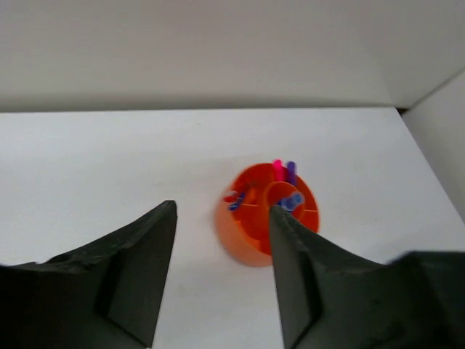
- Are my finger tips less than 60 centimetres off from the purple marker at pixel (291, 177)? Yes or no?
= Yes.
